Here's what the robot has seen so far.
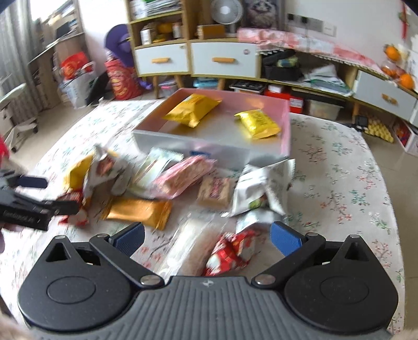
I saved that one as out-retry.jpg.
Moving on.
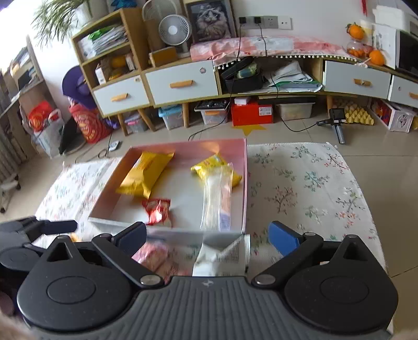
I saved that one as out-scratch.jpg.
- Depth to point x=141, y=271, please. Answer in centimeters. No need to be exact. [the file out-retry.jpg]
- 6 cm
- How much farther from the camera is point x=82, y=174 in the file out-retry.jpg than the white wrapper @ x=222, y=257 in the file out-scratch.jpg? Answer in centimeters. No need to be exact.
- 7 cm
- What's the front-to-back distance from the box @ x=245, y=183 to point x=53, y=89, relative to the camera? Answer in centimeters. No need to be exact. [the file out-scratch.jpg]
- 96 cm
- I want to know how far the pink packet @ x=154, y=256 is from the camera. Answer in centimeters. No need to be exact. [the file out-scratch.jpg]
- 23 cm
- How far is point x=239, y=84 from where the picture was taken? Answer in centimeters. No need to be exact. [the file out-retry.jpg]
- 102 cm
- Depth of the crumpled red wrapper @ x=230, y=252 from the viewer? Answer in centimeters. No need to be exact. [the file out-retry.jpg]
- 17 cm
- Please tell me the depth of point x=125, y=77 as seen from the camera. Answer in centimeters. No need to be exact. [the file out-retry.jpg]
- 122 cm
